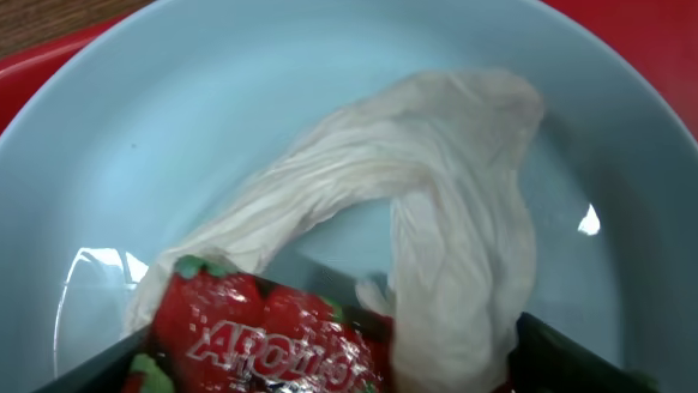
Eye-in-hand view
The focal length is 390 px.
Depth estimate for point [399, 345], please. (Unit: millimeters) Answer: About 84 mm from the camera.
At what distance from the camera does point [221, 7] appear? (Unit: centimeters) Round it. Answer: About 9 cm.
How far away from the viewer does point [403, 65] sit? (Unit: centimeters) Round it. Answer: I'd say 10 cm.
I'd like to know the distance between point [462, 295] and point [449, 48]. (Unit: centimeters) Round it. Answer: ~6 cm
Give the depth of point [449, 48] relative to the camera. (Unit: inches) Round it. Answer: Maybe 4 in.
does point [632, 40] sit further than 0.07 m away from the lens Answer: yes
